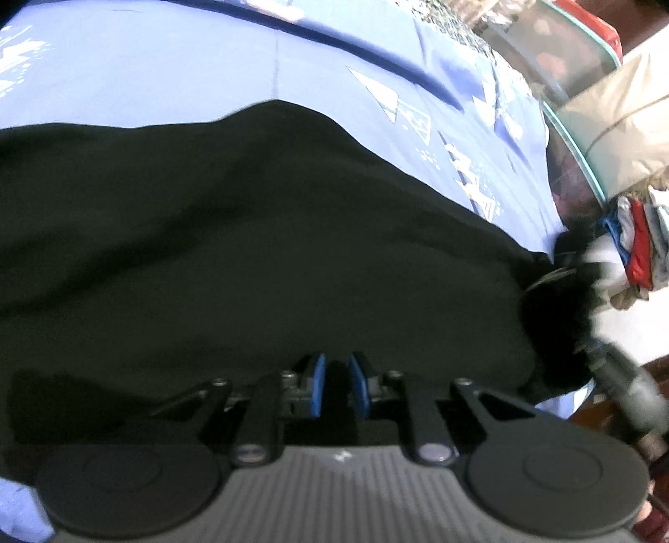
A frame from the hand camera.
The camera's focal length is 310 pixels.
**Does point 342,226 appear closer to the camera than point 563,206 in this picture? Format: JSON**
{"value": true}

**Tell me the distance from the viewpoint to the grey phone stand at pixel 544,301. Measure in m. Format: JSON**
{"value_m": null}

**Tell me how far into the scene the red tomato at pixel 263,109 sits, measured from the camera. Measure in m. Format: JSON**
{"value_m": null}

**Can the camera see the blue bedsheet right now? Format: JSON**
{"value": true}

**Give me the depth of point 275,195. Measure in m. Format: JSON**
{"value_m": 0.185}

